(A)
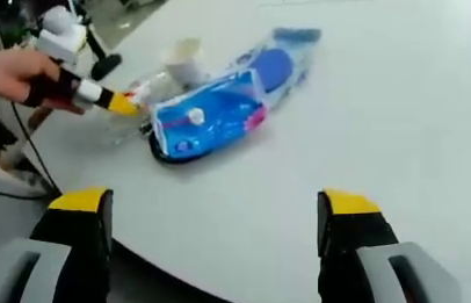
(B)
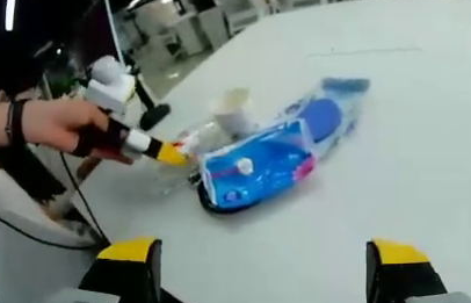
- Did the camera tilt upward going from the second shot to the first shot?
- No
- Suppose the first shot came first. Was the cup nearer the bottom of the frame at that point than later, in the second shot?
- No
